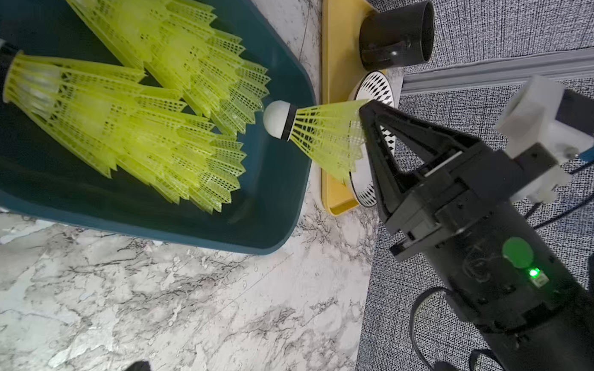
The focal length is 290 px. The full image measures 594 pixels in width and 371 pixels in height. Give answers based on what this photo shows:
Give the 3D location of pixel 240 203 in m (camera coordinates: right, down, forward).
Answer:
(-0.058, 0.018, 0.293)

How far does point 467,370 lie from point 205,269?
61.2 cm

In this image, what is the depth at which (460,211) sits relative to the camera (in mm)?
134

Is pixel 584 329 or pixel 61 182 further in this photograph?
pixel 61 182

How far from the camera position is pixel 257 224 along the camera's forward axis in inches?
11.05

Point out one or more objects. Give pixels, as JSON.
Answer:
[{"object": "teal plastic box", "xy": [133, 226]}]

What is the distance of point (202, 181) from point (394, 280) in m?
0.614

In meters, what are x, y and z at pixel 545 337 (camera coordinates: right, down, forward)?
(0.112, 0.065, 0.128)

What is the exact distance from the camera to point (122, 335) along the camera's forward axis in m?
0.208

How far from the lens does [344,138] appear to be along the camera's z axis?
0.212m

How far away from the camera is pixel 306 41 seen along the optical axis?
37.6 centimetres

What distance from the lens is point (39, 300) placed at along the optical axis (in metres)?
0.166

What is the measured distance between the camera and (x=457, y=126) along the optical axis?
2.275 ft

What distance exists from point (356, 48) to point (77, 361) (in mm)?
496

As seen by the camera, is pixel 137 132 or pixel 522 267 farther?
pixel 137 132

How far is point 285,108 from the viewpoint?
21.6cm

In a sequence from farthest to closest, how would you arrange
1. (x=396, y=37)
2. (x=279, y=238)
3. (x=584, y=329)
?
(x=396, y=37) → (x=279, y=238) → (x=584, y=329)

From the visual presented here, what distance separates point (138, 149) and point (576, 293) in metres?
0.233
